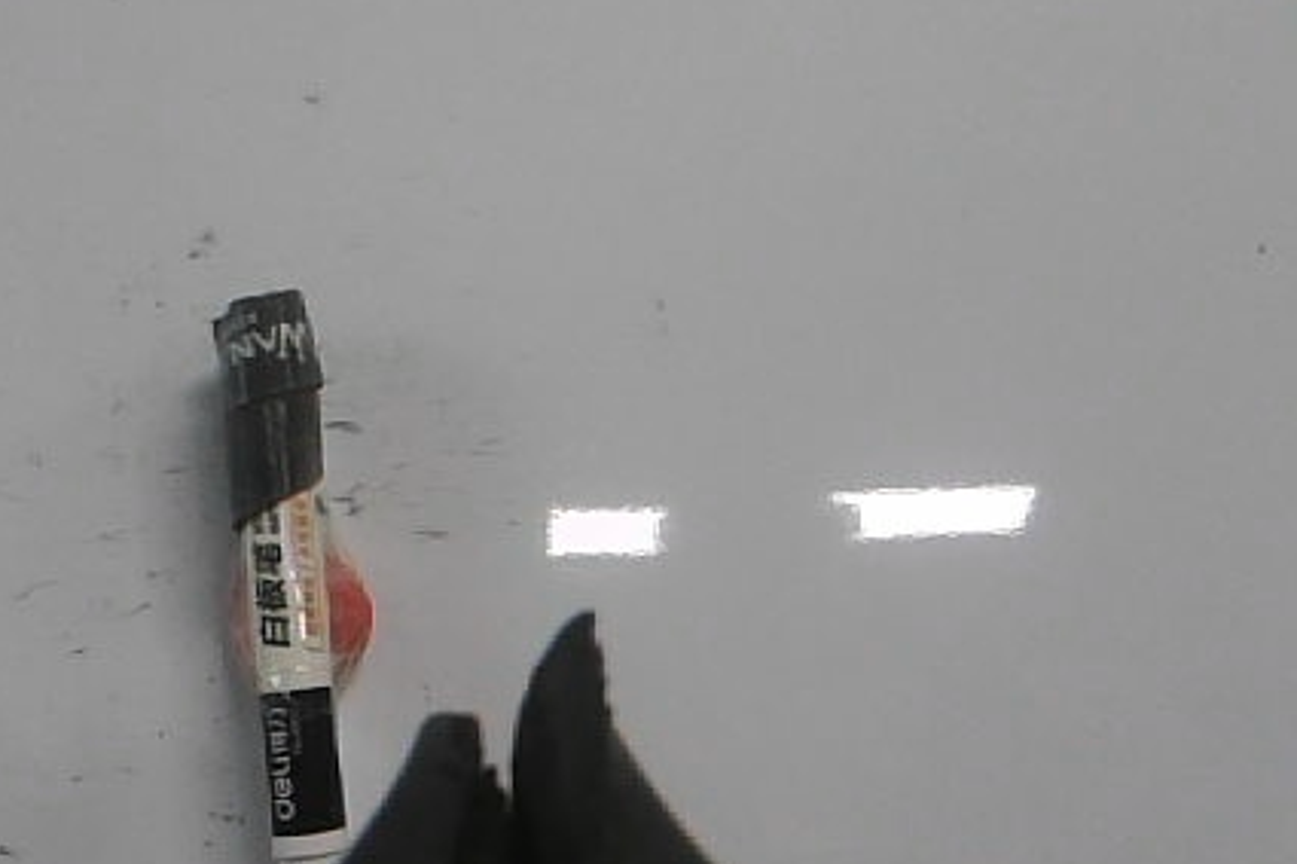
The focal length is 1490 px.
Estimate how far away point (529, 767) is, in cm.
11.6
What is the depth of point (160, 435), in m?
0.329
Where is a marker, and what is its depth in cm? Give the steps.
Pixel: (267, 346)
Opposite edges: (243, 595), (328, 587)
Span in the image = √((328 - 243)² + (595 - 587)²) = 85 px
Actual span ≈ 1.7 cm
Depth = focal length · actual span / span in the image = 1490 · 1.7 / 85 = 29.8 cm
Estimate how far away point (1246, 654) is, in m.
0.330
